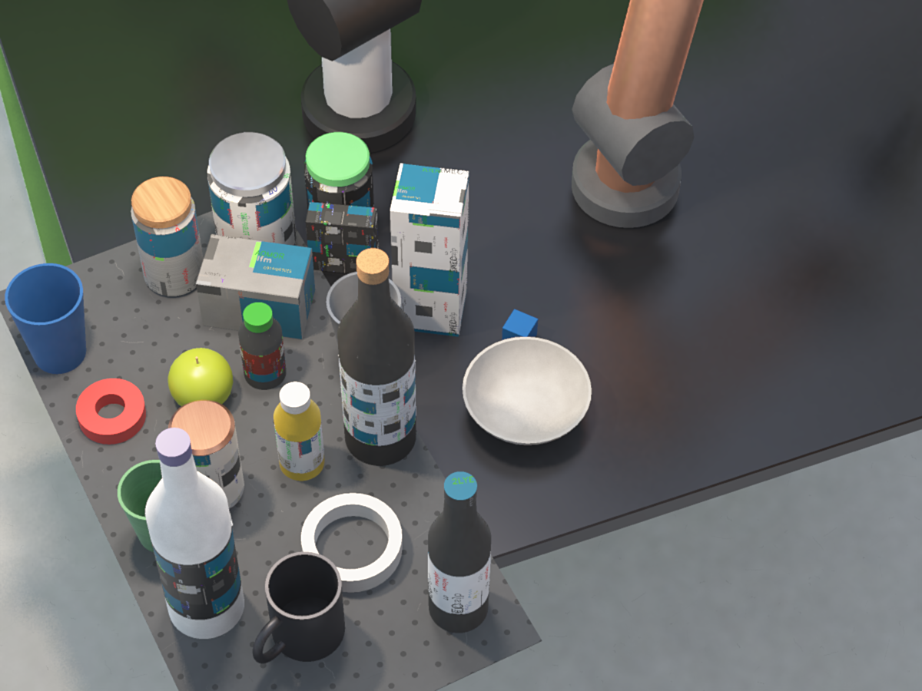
[request] How far from the block near (519, 325) is the box near (256, 280), in m? Digits only.
[reply] 0.29
[request] What depth does the camera see the jar near (252, 190) at, in m? Digits only.
[reply] 2.08
[request] What depth does the camera see the block near (519, 325) at, in m? Digits only.
[reply] 2.12
[request] Guess how far the box near (256, 280) is from the lens. In m, please. Digits only.
[reply] 2.09
[request] What's the z-distance of the spot at (443, 283) from the camera, in m? Digits only.
[reply] 2.07
[request] How far back from the lens is the spot at (373, 236), in m? Digits only.
[reply] 2.13
[request] What is the depth value of the spot at (429, 365), in m? Digits only.
[reply] 2.12
[request] Need depth of the spot at (167, 108) from the camera. In m, please. Digits only.
[reply] 2.34
